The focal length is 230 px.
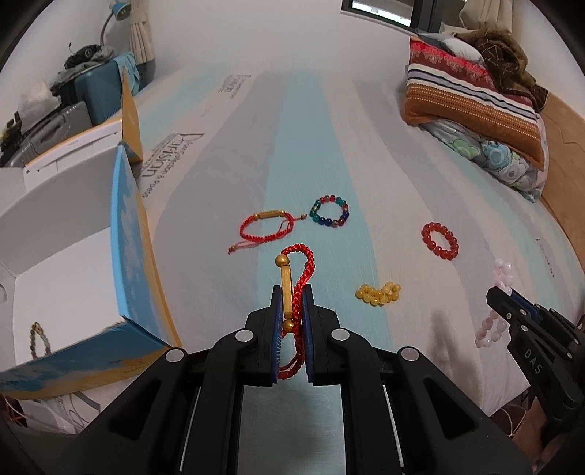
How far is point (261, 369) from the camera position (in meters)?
0.064

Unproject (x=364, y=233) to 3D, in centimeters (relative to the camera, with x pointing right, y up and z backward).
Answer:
(10.6, 0.9, -31.1)

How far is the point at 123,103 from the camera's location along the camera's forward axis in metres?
0.193

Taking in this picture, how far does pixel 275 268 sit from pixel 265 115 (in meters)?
0.508

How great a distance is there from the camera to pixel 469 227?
35.9 cm

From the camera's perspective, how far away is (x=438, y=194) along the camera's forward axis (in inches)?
16.54

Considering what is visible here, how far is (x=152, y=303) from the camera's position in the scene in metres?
0.159

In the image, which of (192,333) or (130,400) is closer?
(130,400)

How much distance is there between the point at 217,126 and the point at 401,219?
1.588 feet

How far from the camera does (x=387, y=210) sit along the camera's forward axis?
352 mm

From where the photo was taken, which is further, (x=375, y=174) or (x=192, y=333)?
(x=375, y=174)

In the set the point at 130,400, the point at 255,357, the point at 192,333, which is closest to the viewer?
the point at 130,400

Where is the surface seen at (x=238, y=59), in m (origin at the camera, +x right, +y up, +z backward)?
(-0.263, 0.916, -0.840)

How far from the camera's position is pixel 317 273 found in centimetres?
26.2

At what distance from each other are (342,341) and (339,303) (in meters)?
0.176

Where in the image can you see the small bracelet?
(38, 339)

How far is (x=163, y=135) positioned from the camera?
47.1 centimetres

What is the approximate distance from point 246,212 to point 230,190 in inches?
2.25
